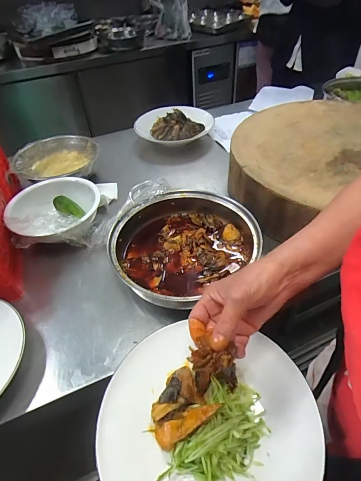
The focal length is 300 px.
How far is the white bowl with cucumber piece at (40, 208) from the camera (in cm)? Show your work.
Edge pixels: (10, 231), (97, 187)
Actual size ~ 20.8 cm
Size in the image = sqrt((97 - 10)**2 + (231 - 187)**2) = 97 px
Distance from the camera = focal length * actual size / size in the image = 300 * 20.8 / 97 = 64.3 cm
